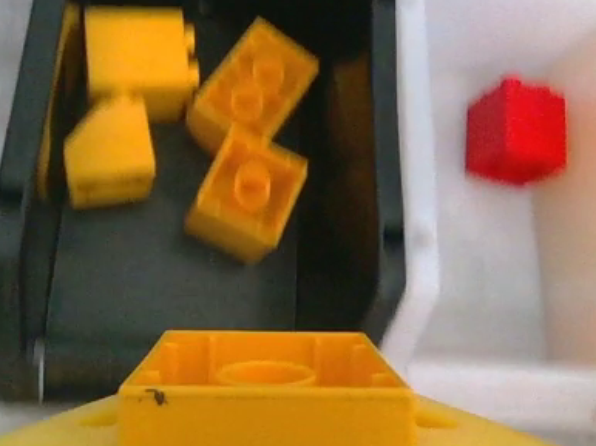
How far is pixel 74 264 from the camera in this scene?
230 mm

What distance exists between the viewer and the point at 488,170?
29.0cm

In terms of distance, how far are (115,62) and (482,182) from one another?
0.181 meters

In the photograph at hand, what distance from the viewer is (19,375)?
0.180 meters

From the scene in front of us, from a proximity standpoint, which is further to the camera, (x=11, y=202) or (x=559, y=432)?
(x=559, y=432)

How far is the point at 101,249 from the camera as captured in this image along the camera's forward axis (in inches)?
9.26

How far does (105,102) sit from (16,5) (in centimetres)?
7.5

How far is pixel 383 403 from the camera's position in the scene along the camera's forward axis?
0.059m

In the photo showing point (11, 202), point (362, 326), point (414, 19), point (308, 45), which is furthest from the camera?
point (308, 45)

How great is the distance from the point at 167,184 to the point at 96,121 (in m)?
0.045

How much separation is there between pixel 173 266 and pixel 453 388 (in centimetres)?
11.5

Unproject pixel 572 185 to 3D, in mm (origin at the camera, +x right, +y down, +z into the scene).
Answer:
(124, -17, 282)

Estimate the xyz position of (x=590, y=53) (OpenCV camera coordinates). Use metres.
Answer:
(0.131, -0.076, 0.277)

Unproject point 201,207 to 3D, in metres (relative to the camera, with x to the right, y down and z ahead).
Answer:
(-0.034, -0.006, 0.212)

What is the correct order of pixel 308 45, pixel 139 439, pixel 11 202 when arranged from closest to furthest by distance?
pixel 139 439 < pixel 11 202 < pixel 308 45

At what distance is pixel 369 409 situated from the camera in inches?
2.32

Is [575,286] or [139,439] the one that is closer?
[139,439]

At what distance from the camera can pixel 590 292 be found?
26.7 cm

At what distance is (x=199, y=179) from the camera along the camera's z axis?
0.255 m

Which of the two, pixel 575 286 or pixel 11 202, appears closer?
pixel 11 202

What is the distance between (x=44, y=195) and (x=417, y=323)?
0.408 feet

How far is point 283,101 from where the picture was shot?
24.4 cm

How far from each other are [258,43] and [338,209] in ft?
0.255
